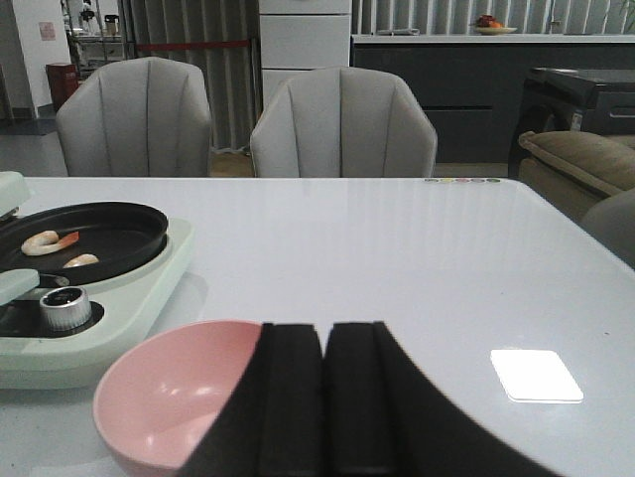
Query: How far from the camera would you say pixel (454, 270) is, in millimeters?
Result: 582 mm.
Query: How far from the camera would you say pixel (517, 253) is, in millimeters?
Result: 626 mm.
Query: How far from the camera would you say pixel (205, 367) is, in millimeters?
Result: 354 mm.
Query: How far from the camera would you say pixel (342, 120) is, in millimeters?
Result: 1353 mm.
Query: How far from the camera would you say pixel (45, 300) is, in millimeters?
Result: 367 mm.
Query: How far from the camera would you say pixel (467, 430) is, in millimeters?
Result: 73 mm.
